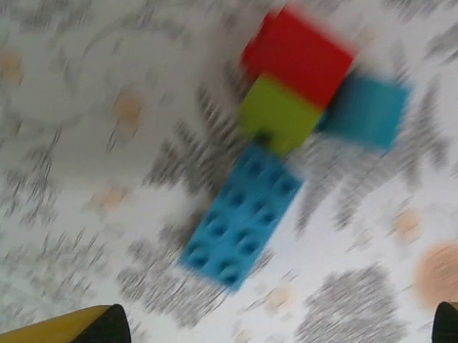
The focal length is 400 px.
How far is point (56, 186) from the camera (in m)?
0.191
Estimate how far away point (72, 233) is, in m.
0.193
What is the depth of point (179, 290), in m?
0.201
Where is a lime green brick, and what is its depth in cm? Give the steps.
Position in the image: (275, 112)
Edges: (245, 98), (307, 137)
Span in the image = √((307 - 245)² + (137 - 98)²) = 73 px
Physical span ≈ 3.1 cm
Distance from the camera = focal length × physical span / span in the image = 400 × 3.1 / 73 = 17.0 cm
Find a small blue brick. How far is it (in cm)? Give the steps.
Position in the image: (224, 247)
Edges: (207, 276), (278, 159)
Span in the image = √((278 - 207)² + (276 - 159)²) = 137 px
Physical span ≈ 6.3 cm
Distance from the camera = focal length × physical span / span in the image = 400 × 6.3 / 137 = 18.4 cm
